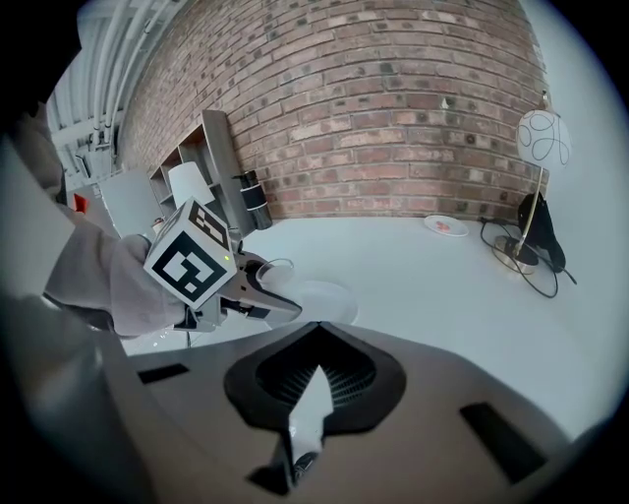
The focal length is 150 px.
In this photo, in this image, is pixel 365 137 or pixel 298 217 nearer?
pixel 365 137

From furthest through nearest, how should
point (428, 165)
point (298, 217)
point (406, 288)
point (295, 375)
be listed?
point (298, 217) > point (428, 165) > point (406, 288) > point (295, 375)

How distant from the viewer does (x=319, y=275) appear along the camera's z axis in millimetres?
339

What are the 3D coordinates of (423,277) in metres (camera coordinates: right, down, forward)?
(0.218, 0.053, 0.271)

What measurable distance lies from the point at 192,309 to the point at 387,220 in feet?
1.86

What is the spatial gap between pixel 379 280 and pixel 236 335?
30.2 cm

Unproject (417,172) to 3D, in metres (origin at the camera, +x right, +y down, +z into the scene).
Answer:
(0.330, -0.264, 0.410)

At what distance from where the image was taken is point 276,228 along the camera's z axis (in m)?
0.62

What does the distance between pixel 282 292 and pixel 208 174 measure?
88.9 cm

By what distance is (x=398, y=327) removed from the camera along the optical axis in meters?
0.20

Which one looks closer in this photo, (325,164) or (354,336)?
(354,336)

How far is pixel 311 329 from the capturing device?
93 mm

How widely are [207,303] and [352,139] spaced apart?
566 millimetres

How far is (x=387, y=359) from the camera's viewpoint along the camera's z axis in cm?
5.3

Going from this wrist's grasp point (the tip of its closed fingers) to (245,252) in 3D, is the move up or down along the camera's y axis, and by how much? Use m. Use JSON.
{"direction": "up", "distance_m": 0.052}

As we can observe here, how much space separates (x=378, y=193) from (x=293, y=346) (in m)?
0.55

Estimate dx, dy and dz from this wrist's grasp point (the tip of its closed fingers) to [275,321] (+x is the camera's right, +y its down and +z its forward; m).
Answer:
(-0.050, 0.039, 0.074)

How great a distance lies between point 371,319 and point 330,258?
19.3 centimetres

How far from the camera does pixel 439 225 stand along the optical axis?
0.40 metres

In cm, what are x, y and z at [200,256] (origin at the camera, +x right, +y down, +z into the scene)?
(-9.7, 0.4, 10.3)

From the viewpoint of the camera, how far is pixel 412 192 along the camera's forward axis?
0.45m

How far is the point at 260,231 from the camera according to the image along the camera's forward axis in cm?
62.3

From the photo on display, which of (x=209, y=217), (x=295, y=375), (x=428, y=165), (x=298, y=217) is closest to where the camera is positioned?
(x=295, y=375)

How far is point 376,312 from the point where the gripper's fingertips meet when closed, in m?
0.17

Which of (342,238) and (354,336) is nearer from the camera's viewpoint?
(354,336)

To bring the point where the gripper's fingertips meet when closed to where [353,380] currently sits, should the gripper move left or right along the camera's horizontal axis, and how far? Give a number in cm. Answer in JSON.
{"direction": "right", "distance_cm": 2.5}

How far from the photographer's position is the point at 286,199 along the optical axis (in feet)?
2.10
